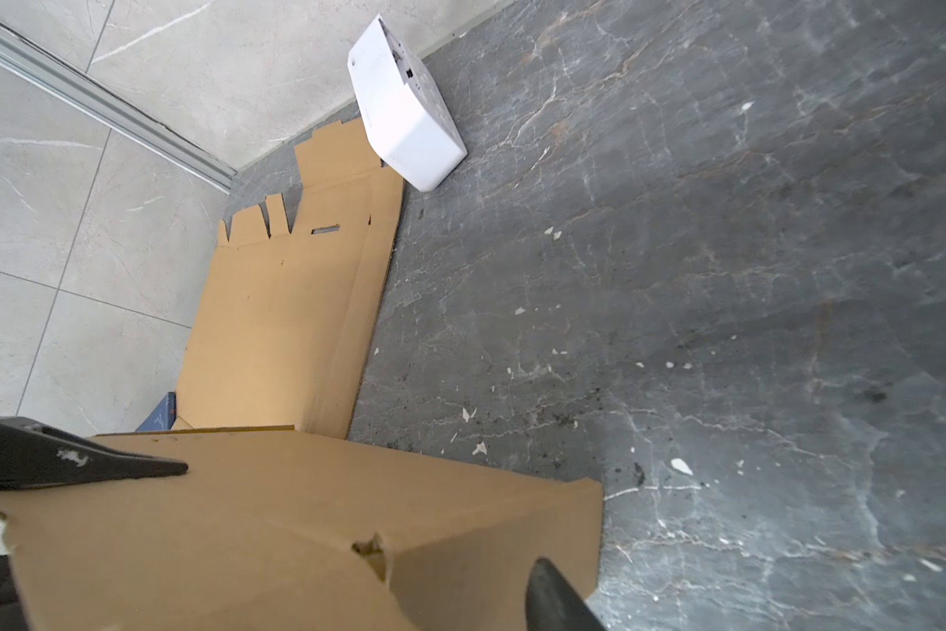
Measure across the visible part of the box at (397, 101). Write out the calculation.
Physical span ≈ 13.6 cm
Edge pixels: (364, 32), (437, 185)
Span in the image = √((437 - 364)² + (185 - 32)²) = 170 px
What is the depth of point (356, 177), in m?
0.44
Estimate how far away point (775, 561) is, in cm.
16.0
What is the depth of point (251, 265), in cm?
57.3
